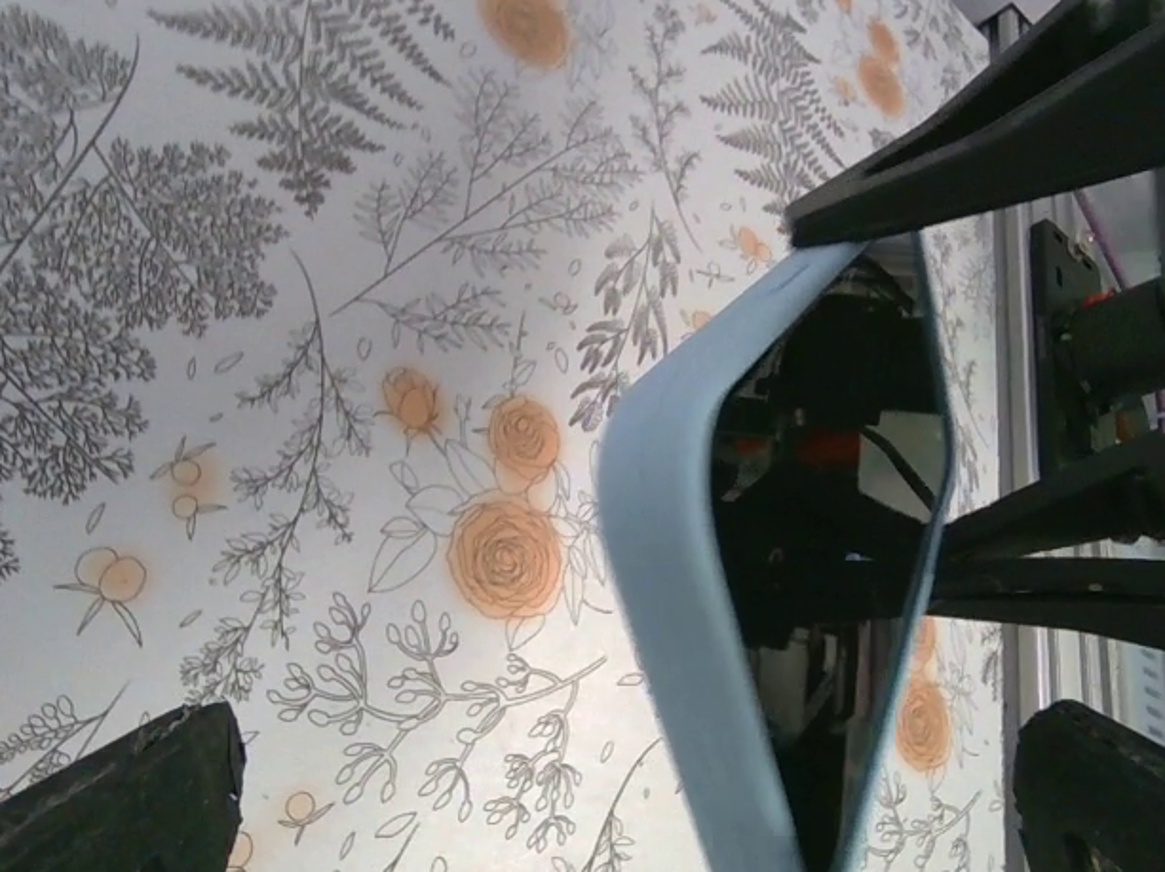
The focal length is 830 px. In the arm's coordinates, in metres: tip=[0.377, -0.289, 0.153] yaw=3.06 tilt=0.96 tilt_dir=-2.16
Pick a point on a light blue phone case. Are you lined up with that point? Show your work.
Light blue phone case: pixel (654, 489)
Spot straight below the gripper: (625, 751)
Gap right in the picture ≈ -0.010 m, ignoring height (the point only appears right of the landing spot because of the viewpoint)
Gap up in the picture ≈ 0.025 m
Picture right, in the arm's axes = (cos(yaw), sin(yaw)) = (cos(3.06), sin(3.06)) = (-0.997, 0.082)
Picture up, in the arm's axes = (-sin(yaw), cos(yaw)) = (-0.082, -0.997)
Move = gap right × picture right + gap up × picture up = -0.010 × (-0.997, 0.082) + 0.025 × (-0.082, -0.997) = (0.008, -0.026) m
New position = tip + move = (0.377, -0.289) + (0.008, -0.026) = (0.385, -0.315) m
Length of the move = √(0.008² + (-0.026)²) = 0.027 m
Lined up (within 0.02 m)? 0.027 ≥ 0.02, so no
